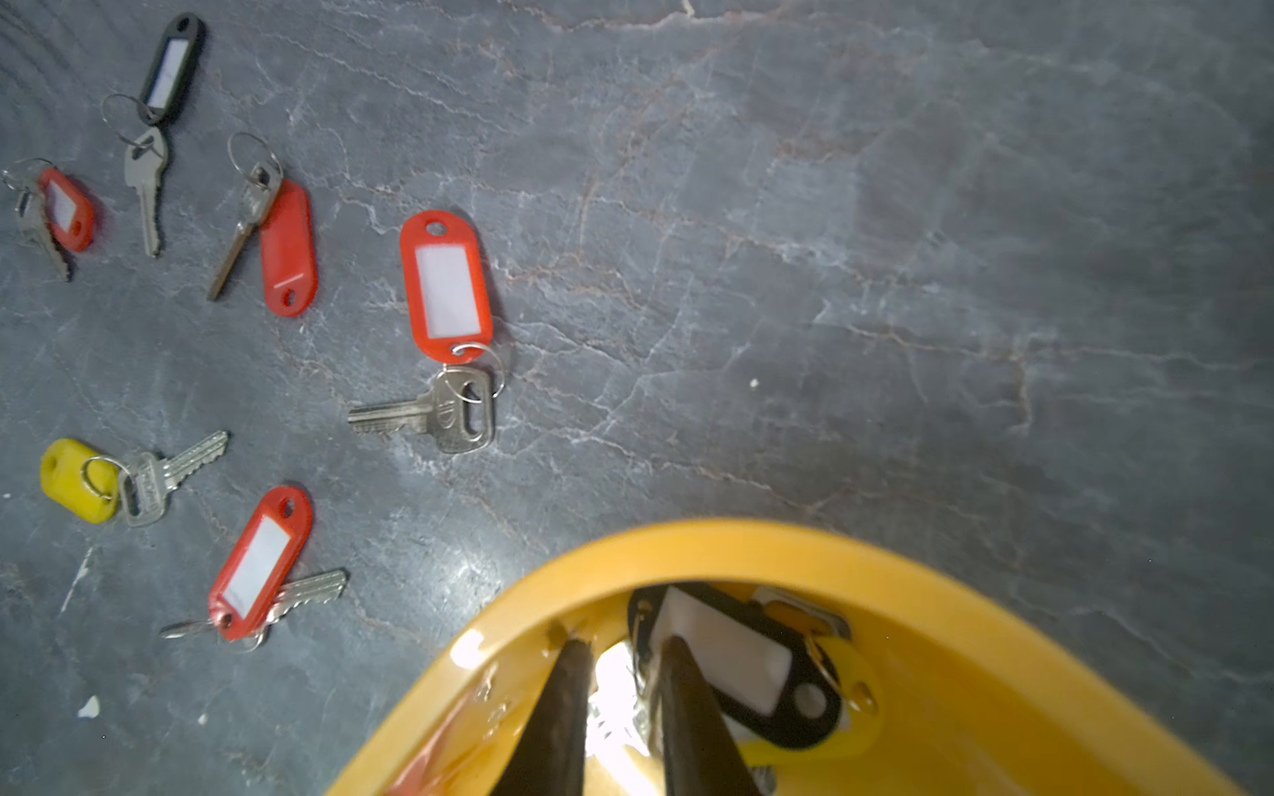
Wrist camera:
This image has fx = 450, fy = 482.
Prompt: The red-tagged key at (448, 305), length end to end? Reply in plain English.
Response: The span of the red-tagged key at (448, 305) along its longest direction is 1.9in.

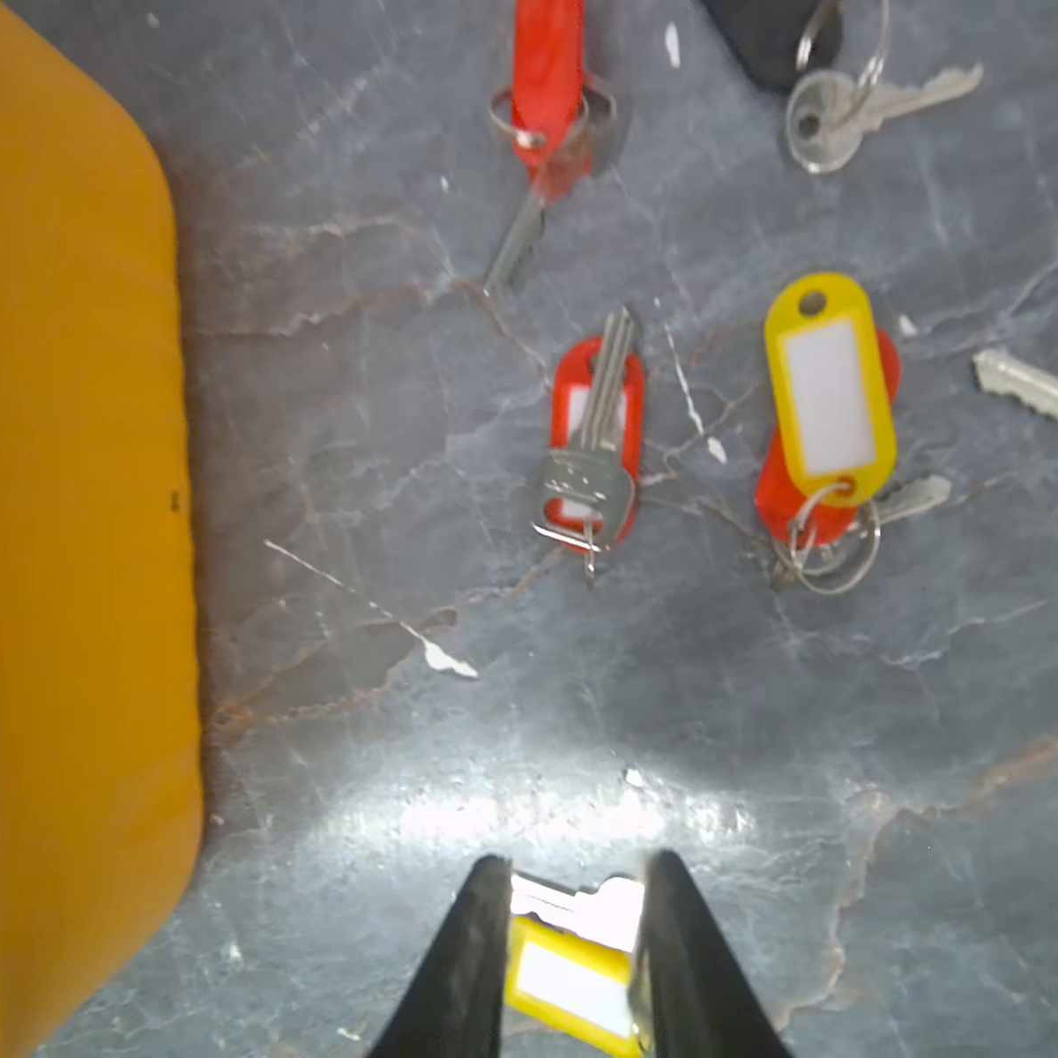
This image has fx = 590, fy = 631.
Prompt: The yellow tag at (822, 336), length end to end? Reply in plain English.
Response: The span of the yellow tag at (822, 336) along its longest direction is 1.9in.

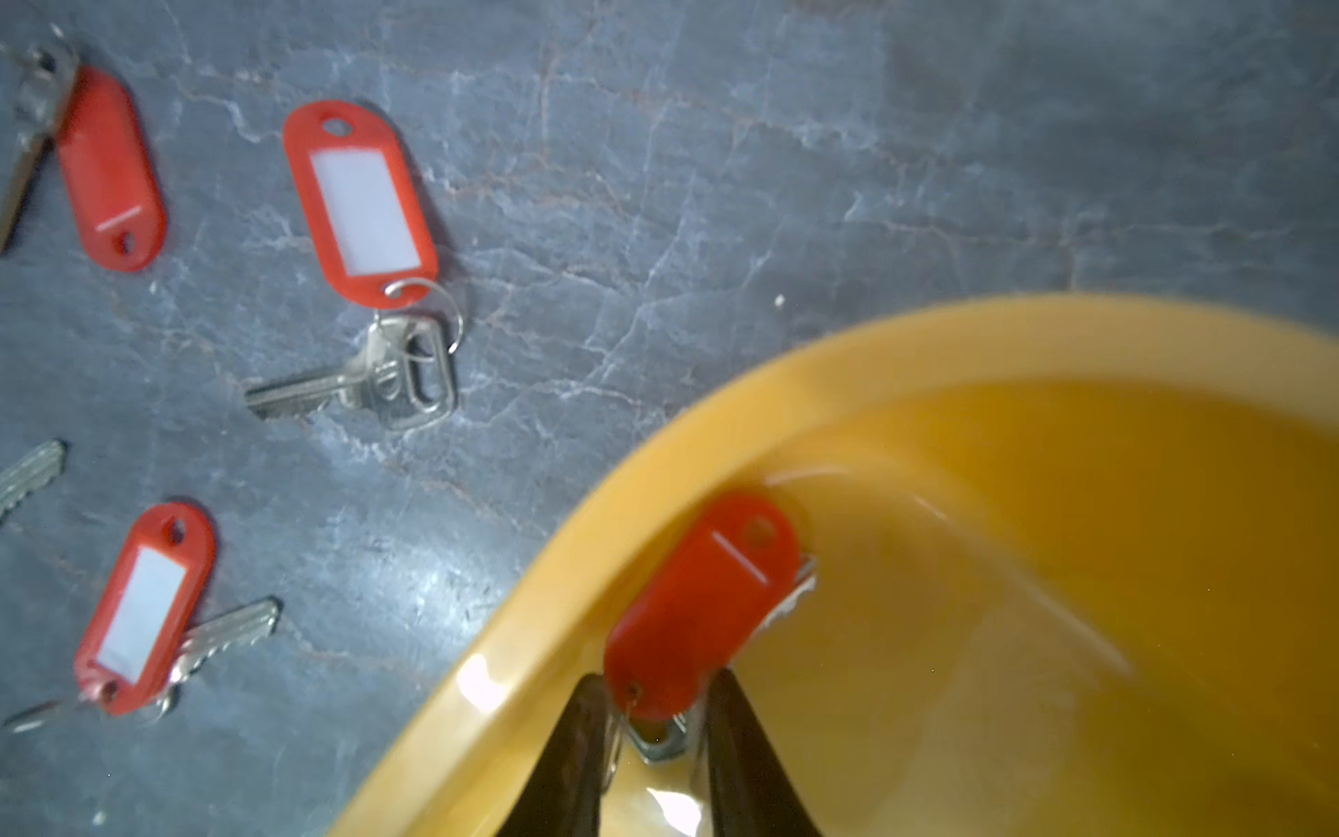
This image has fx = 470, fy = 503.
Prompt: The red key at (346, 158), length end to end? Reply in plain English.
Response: The span of the red key at (346, 158) along its longest direction is 1.9in.

